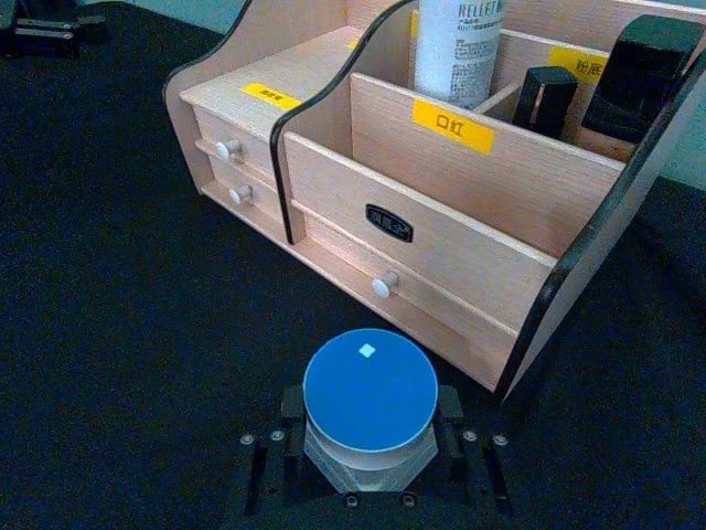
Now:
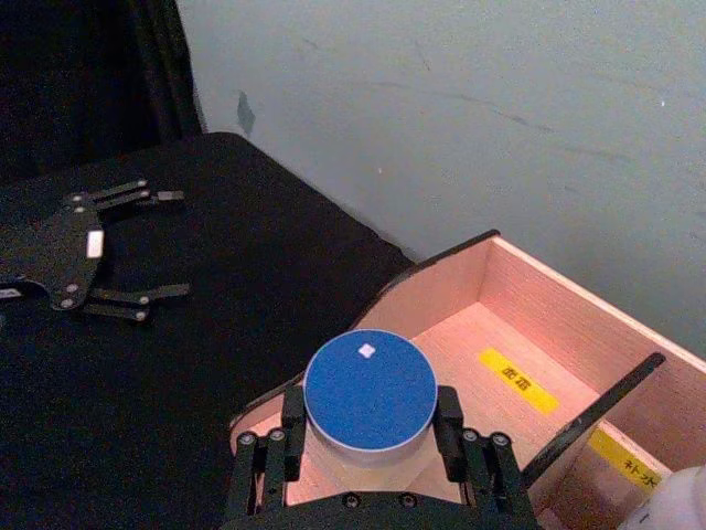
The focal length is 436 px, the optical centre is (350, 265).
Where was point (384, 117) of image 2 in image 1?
out of view
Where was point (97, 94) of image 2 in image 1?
out of view
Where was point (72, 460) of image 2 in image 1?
[33, 201]
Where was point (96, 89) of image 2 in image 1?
out of view
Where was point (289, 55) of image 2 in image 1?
out of view
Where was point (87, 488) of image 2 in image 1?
[54, 211]
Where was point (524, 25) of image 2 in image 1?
out of view
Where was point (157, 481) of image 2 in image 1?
[113, 198]
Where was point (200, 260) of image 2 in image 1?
[110, 82]
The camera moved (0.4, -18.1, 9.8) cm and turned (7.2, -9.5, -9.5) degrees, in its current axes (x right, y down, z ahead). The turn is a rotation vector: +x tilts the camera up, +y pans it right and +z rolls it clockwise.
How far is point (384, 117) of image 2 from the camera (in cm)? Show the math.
In image 1: out of view, so can't triangulate
Estimated depth: about 42.8 cm
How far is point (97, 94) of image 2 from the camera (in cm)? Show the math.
In image 1: out of view, so can't triangulate
Estimated depth: about 76.1 cm
